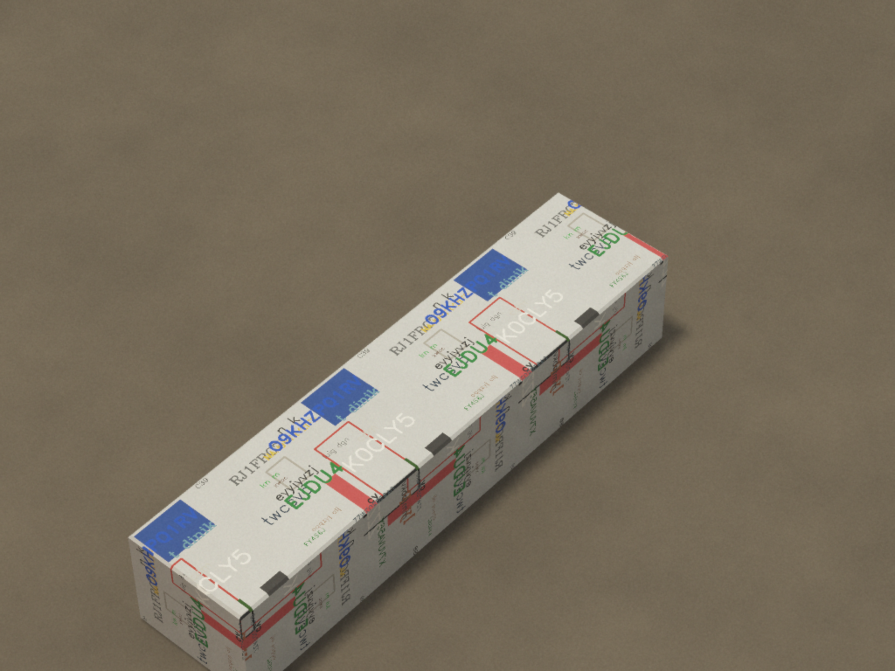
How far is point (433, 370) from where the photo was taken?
73.1cm

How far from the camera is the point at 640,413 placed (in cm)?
76.9

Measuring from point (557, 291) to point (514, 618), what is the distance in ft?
0.34

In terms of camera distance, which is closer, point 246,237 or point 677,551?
point 677,551

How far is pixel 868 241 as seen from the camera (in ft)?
2.70

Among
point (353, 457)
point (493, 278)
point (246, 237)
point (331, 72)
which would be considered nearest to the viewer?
point (353, 457)

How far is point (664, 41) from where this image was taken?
0.90 meters

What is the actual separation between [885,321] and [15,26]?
1.098 ft

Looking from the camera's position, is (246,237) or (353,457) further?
(246,237)

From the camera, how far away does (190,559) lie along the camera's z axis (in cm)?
68.1

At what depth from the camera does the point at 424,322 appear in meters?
0.74

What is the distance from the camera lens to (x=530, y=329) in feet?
2.43

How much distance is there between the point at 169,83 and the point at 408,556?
0.769 feet

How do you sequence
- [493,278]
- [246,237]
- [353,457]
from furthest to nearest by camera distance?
[246,237], [493,278], [353,457]

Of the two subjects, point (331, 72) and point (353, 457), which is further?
point (331, 72)

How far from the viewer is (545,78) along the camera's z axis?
88.1 cm

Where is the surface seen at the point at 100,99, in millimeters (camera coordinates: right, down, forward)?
(-123, -83, 875)

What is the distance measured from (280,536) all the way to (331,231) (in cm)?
16.7

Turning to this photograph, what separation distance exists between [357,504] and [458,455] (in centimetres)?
4.0

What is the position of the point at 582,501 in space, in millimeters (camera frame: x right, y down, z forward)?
(41, 50, 745)

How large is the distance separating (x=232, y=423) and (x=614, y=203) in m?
0.16

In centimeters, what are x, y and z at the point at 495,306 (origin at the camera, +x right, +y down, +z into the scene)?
(1.4, -0.9, 74.9)

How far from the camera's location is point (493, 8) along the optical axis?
2.982 ft
